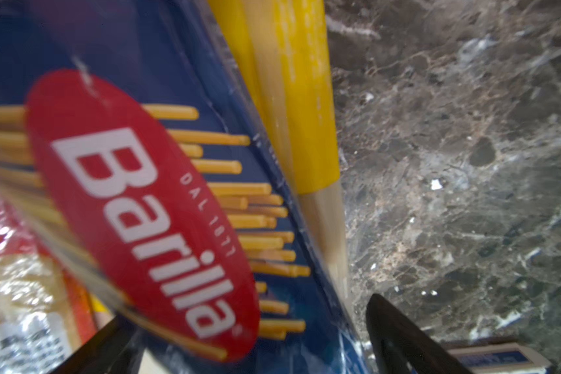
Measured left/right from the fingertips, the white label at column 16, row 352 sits 0.105m to the left.
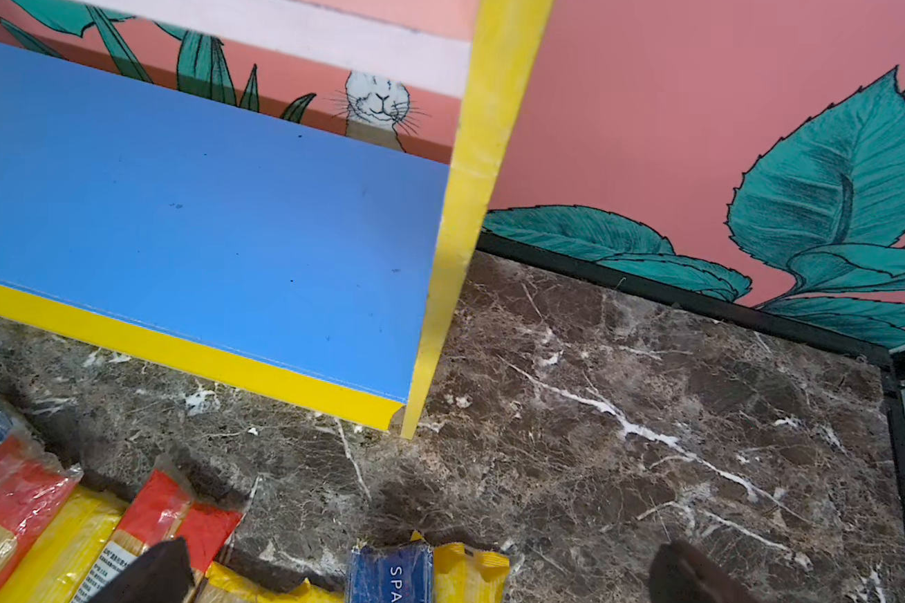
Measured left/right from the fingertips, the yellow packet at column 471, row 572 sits 0.045m to the right.
